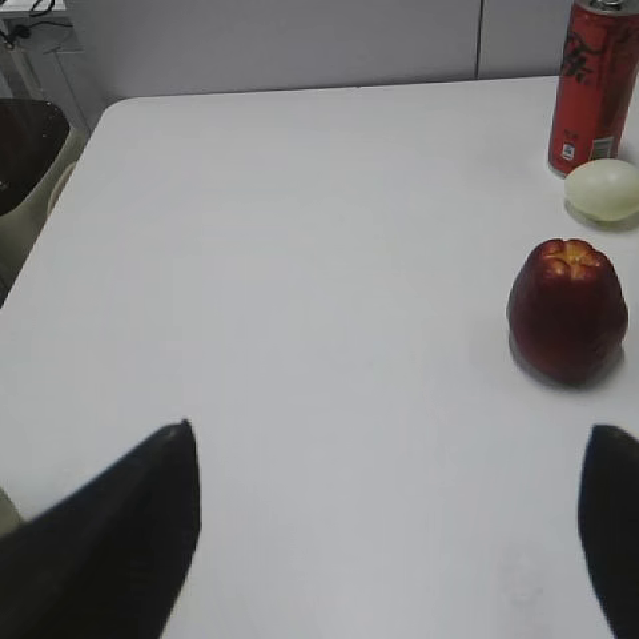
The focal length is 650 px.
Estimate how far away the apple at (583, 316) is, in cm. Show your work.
Physical size ≈ 7.2 cm
Edge pixels: (508, 297), (627, 327)
Apparent size = √((627 - 508)² + (327 - 297)²) = 123 px
Distance from the camera = focal length × physical size / apparent size = 650 × 7.2 / 123 = 38.0 cm
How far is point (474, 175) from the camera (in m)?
0.572
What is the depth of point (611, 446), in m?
0.108
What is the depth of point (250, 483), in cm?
38.8
